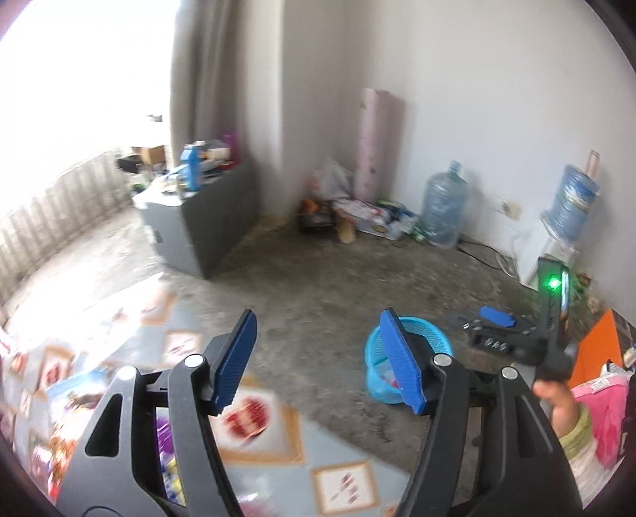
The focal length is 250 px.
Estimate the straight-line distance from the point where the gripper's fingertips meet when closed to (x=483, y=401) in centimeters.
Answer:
9.3

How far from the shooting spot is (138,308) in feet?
1.166

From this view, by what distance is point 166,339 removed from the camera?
31.9 centimetres

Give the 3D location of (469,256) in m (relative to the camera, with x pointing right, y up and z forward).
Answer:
(0.886, -0.019, 1.257)

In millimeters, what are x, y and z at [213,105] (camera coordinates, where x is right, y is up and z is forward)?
(-598, 830, 1103)

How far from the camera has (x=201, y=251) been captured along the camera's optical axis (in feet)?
3.339

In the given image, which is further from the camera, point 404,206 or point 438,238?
point 404,206

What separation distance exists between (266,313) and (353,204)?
2.686ft

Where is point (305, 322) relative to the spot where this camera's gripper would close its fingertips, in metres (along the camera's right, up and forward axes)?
(-0.057, -0.236, 0.794)

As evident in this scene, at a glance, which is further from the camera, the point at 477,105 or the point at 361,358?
the point at 477,105

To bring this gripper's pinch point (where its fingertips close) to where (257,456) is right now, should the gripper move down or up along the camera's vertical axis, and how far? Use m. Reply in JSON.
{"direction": "down", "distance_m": 0.207}

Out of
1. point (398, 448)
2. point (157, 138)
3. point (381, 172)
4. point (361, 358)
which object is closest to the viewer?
point (398, 448)

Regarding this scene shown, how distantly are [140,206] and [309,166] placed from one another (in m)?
0.987

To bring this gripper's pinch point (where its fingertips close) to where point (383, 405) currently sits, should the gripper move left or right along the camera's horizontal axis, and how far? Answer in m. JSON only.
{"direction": "right", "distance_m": 0.208}

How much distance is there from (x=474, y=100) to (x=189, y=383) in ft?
5.194

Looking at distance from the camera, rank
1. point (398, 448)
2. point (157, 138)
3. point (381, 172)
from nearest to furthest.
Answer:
1. point (398, 448)
2. point (157, 138)
3. point (381, 172)

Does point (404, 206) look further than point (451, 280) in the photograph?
Yes

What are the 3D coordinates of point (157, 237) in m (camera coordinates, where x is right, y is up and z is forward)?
(-0.795, 0.076, 1.009)

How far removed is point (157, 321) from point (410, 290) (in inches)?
39.38

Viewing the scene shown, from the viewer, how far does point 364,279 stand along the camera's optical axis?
1110mm

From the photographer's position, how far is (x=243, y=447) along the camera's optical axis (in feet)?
0.704

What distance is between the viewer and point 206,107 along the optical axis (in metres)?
1.078

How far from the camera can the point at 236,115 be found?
1.232 meters

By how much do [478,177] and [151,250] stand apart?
2018 mm

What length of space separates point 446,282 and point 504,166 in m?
0.800

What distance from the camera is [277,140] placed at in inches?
46.58

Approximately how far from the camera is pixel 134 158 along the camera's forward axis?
48.33 inches
